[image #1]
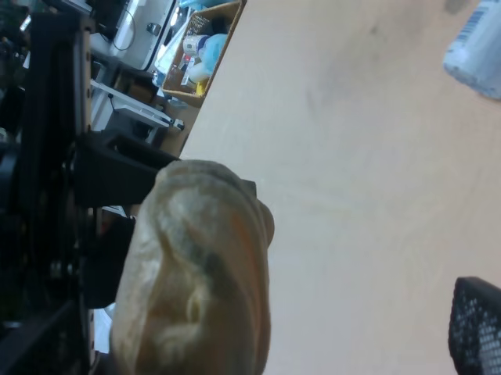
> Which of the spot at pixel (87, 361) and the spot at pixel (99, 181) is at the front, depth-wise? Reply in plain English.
That's the spot at pixel (87, 361).
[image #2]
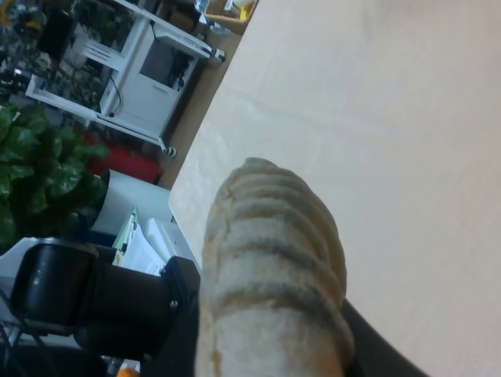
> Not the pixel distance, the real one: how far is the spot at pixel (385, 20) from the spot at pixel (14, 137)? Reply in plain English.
Around 2.727 meters, point to point.
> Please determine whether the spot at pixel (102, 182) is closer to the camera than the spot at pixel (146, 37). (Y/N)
Y
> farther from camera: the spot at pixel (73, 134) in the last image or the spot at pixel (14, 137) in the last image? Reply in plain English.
I think the spot at pixel (73, 134) in the last image.
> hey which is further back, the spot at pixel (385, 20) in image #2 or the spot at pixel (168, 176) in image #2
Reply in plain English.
The spot at pixel (168, 176) in image #2 sits farther back.
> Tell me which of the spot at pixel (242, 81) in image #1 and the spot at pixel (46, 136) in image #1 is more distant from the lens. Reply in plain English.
That's the spot at pixel (242, 81) in image #1.
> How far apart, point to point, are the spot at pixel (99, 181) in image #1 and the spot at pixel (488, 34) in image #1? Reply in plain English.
Around 0.257 meters.
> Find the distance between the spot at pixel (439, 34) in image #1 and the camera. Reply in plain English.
Depth: 0.413 meters.
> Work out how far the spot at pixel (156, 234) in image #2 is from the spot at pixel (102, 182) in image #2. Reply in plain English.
Straight line: 1.530 meters.
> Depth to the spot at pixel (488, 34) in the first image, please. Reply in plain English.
0.304 meters from the camera.
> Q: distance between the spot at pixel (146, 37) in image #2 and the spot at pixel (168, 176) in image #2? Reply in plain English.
About 1.053 meters apart.
